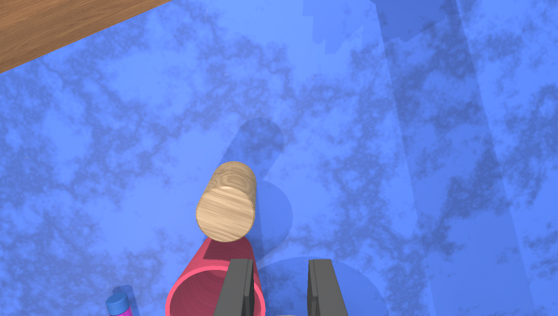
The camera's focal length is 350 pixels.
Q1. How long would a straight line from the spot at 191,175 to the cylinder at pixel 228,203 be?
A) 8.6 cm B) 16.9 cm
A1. A) 8.6 cm

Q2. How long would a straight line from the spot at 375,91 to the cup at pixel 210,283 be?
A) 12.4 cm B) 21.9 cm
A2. B) 21.9 cm

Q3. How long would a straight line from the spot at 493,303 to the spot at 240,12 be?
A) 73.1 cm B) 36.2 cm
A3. B) 36.2 cm

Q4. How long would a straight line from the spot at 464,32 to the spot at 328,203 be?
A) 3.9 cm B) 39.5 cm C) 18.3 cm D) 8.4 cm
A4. C) 18.3 cm

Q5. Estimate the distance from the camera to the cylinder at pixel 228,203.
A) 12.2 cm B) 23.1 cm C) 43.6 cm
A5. B) 23.1 cm

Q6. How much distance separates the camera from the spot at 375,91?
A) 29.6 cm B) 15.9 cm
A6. A) 29.6 cm

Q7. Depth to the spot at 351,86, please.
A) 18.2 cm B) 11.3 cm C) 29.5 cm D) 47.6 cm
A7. C) 29.5 cm

